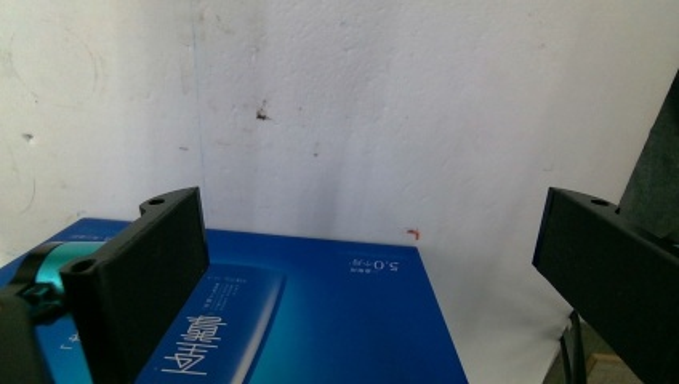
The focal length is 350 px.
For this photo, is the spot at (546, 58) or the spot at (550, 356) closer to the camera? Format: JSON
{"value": "spot at (546, 58)"}
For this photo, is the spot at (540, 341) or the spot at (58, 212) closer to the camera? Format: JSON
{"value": "spot at (58, 212)"}
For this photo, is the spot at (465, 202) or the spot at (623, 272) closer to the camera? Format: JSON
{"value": "spot at (623, 272)"}
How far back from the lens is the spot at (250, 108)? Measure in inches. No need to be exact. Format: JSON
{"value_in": 9}
